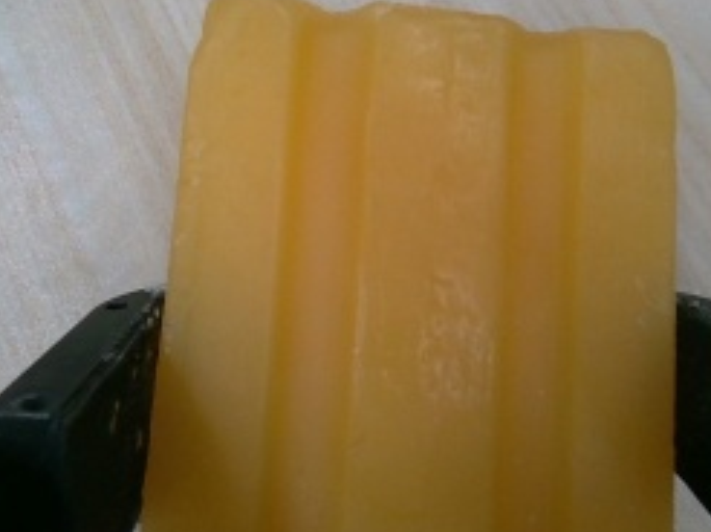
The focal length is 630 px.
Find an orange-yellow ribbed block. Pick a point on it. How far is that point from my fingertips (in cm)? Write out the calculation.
Where the fingertips would meet: at (400, 322), depth ≈ 11.2 cm
Orange-yellow ribbed block: at (408, 464), depth ≈ 7.4 cm
Forward = object depth - fingertip depth = 7.4 - 11.2 = -3.8 cm
Right of the fingertips ≈ -0.2 cm
Down from the fingertips ≈ 1.4 cm
Straight-line distance = √(forward² + right² + down²) = √((-3.8)² + (-0.2)² + 1.4²) = 4.1 cm
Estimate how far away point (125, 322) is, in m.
0.082
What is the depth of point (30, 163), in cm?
11.4
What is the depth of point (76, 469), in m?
0.065
